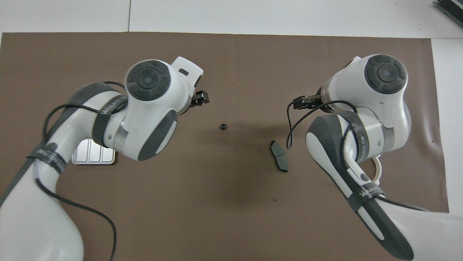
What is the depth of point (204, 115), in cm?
88.8
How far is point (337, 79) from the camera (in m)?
0.510
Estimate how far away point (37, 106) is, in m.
0.889
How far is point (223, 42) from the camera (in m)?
0.925
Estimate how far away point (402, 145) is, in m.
0.449
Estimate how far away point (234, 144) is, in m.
0.877
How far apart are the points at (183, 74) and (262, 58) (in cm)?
46.2
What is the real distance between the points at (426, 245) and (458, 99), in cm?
84.0
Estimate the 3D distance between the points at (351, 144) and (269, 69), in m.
0.555
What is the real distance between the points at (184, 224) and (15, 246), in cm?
56.7
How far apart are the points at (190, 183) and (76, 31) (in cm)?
71.8
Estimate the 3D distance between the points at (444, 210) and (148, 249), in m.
1.017
